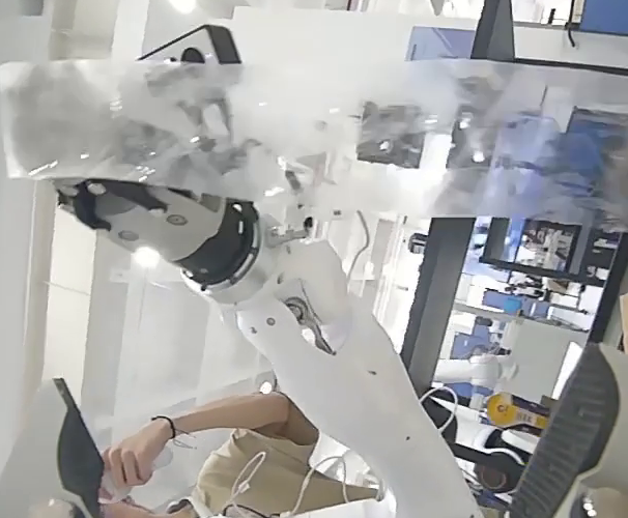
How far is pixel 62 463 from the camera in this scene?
0.303 ft

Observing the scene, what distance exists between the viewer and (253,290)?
1.207 feet

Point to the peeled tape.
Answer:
(355,136)

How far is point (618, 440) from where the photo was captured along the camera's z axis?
76 millimetres

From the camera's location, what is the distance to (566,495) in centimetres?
7.7

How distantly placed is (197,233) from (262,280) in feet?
0.226

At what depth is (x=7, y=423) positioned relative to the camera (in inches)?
125.16

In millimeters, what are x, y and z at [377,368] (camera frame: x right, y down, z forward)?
(56, 98, 432)

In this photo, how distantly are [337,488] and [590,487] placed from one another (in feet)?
2.842

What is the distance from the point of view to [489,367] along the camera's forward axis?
5.056 feet

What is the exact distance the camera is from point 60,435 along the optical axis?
0.097 m

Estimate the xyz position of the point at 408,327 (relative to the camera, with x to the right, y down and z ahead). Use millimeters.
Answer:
(162, 123, 846)

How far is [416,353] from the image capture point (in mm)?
860
